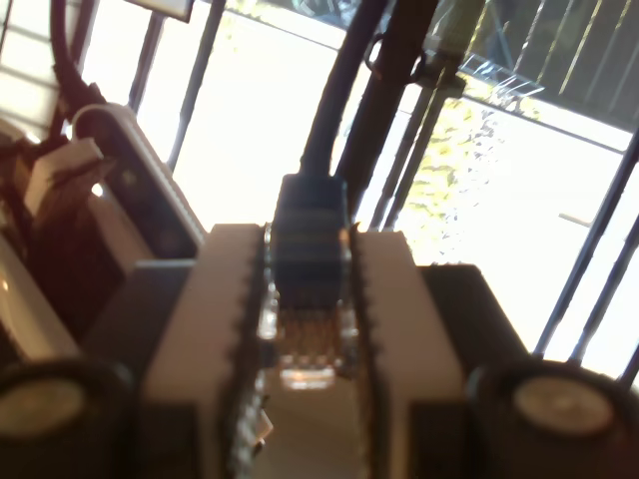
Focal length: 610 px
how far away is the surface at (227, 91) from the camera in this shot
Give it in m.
3.049 m.
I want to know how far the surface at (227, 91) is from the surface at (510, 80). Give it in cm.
135.4 cm.
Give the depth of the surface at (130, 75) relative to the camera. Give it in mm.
2954 mm.
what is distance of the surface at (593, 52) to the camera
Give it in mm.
2641 mm.
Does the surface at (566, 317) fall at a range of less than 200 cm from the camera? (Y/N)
N.
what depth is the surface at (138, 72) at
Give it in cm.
296.0 cm.
